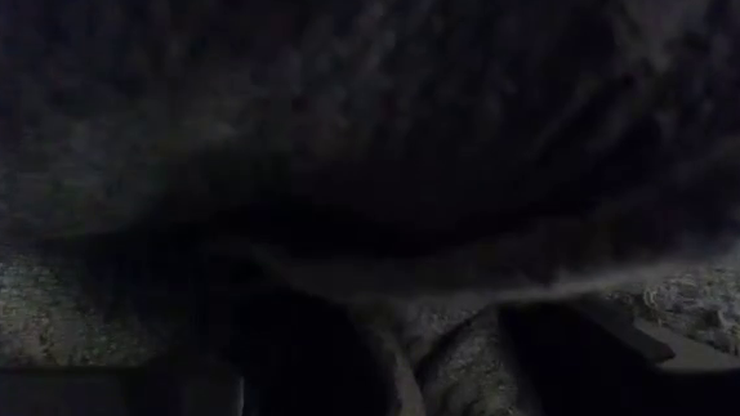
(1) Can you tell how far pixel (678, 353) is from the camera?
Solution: 60 mm, roughly.
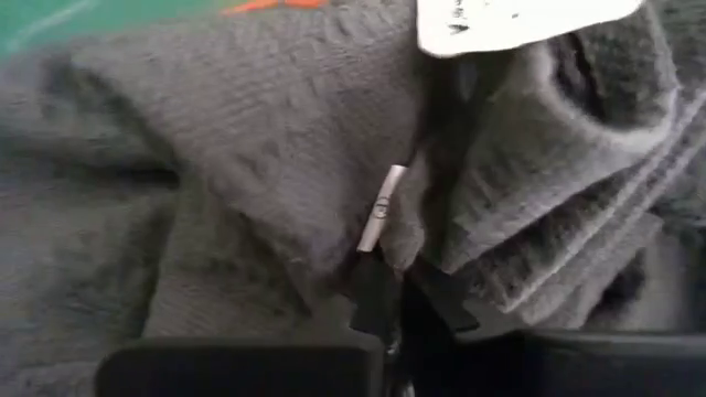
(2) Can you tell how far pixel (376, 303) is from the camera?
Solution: 69 mm, roughly.
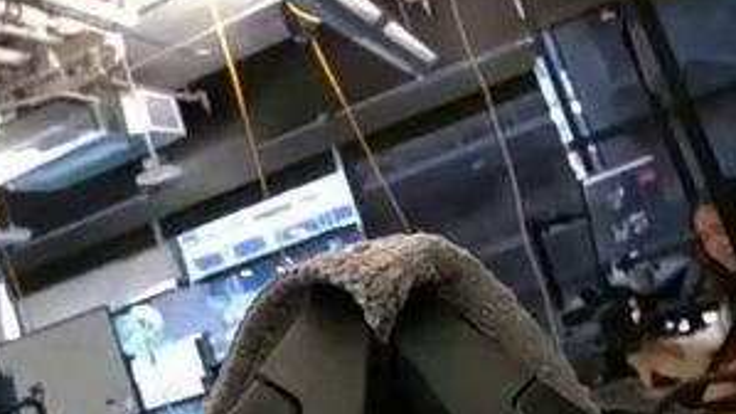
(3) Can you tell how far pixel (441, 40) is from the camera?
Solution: 4193 mm, roughly.
